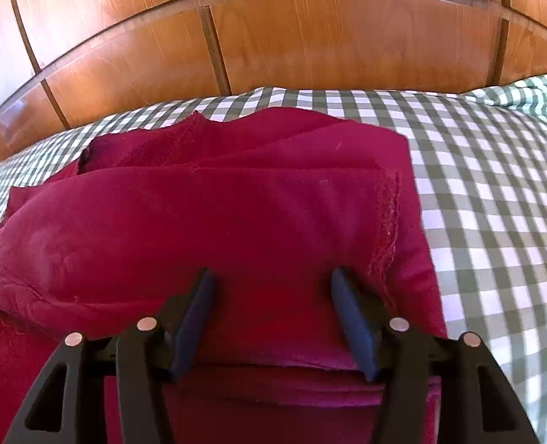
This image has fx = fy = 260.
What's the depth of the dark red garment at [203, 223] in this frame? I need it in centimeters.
13.3 centimetres.

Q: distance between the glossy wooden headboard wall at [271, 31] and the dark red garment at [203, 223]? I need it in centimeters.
25.6 centimetres.

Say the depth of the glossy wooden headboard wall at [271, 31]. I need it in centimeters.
25.1 centimetres.

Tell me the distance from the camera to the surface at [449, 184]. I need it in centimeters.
16.0 centimetres.

